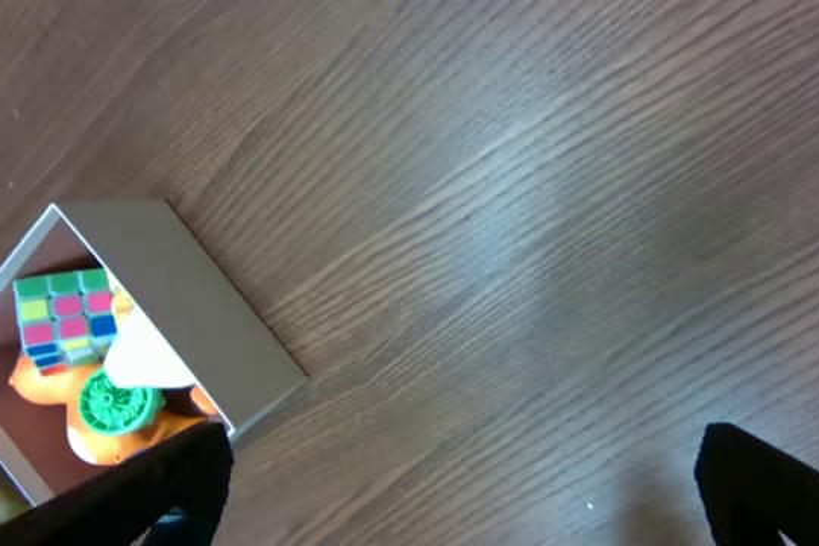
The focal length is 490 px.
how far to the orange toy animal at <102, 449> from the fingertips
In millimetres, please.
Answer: 409 millimetres.
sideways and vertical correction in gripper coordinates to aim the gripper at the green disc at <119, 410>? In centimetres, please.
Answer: 25.5 centimetres to the left, 17.6 centimetres down.
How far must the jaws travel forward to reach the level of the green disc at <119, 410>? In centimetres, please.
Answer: 21.5 centimetres.
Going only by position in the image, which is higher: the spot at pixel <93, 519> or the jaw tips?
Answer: The jaw tips.
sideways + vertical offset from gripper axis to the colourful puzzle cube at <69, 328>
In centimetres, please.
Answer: 28.9 centimetres to the left, 11.7 centimetres down.
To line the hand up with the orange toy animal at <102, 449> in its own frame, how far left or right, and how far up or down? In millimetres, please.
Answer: 277 millimetres to the left, 213 millimetres down.
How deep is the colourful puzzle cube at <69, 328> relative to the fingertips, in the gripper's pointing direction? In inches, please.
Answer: 9.3 inches.
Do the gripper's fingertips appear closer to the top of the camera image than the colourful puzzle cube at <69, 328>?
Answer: No.
